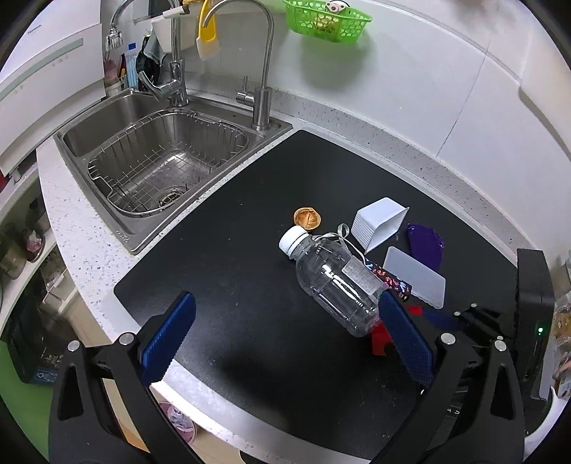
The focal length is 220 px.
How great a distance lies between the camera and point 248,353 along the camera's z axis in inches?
7.20

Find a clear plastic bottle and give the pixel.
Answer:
(335,281)

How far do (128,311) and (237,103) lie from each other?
52.8 centimetres

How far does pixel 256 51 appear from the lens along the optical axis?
1.306 ft

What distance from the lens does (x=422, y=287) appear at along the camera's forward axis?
242mm

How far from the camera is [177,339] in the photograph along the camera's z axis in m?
0.085

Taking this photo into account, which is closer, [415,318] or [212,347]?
[415,318]

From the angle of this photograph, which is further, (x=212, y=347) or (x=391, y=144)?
(x=391, y=144)

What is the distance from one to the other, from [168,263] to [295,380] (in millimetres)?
184

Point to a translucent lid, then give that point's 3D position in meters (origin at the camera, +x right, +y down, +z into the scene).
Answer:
(415, 276), at (0.174, 0.060, 0.250)

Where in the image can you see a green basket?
(328,18)

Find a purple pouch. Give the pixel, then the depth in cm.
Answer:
[426, 243], 28.5 cm

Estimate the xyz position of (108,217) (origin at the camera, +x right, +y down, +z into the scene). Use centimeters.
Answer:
(-25.5, -2.0, 24.0)

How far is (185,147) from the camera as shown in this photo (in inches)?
20.49

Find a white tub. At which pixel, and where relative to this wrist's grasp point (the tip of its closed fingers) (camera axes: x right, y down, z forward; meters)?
[378, 222], offset (0.109, -0.045, 0.110)

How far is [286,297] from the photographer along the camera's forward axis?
0.223 metres

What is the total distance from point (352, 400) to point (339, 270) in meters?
0.138

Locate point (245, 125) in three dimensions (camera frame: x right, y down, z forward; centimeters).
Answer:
(-8.6, -22.9, 43.1)

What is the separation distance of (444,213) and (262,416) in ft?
1.464

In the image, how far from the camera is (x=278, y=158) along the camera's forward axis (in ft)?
1.190

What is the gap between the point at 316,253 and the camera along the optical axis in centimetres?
20.1

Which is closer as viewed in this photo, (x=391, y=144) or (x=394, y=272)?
(x=394, y=272)

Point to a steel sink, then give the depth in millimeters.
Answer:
[274, 128], 429 millimeters
